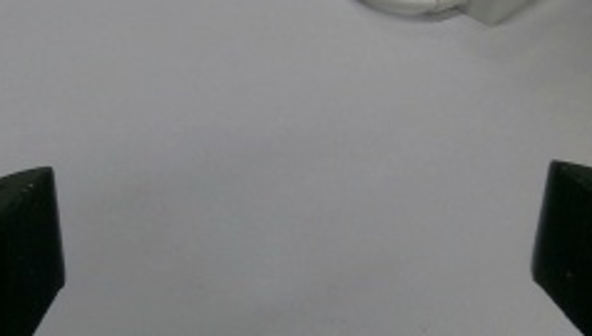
farther from viewpoint point <282, 205> vs point <118, 48>: point <118, 48>
measured depth of point <120, 252>: 16.6 centimeters
range to point <85, 115>: 20.2 centimeters
lens-to-point <354, 245> distance: 18.1 centimeters
farther item, point <560, 287> vs point <46, 319>: point <46, 319>
estimated 3D distance, point <85, 115> to point <354, 245>: 11.2 centimeters
